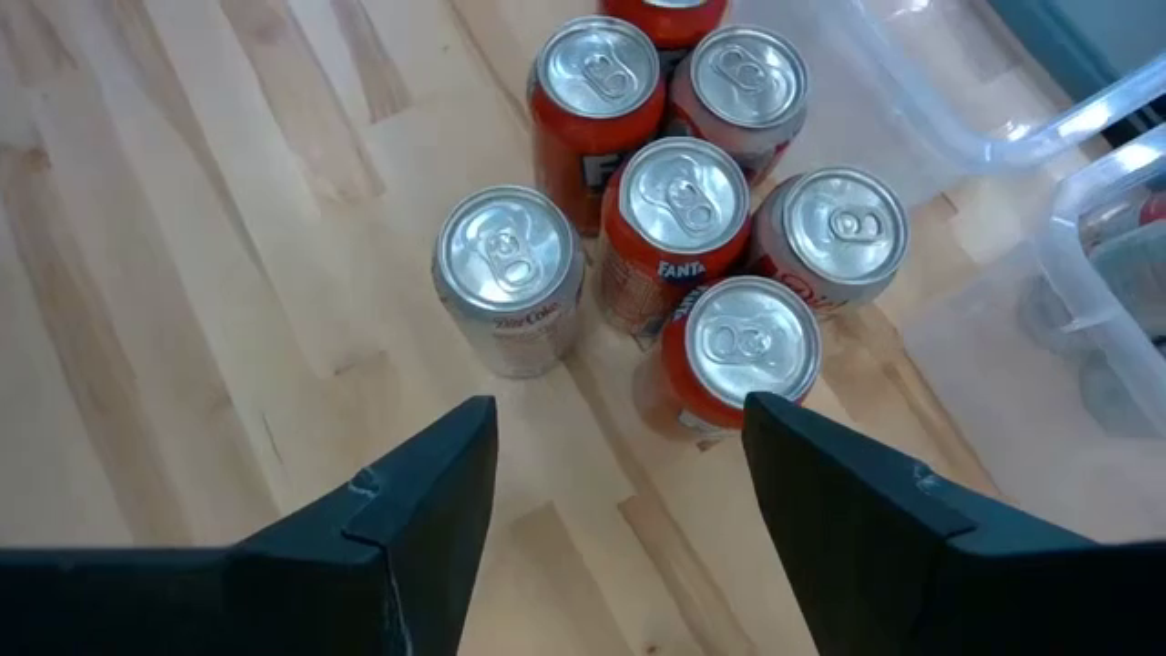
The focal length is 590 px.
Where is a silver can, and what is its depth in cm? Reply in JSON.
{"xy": [831, 228], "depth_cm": 24.7}
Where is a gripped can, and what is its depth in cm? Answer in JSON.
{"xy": [507, 254], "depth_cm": 23.8}
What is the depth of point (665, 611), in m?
0.319
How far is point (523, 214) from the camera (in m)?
0.243
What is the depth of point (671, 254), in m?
0.242
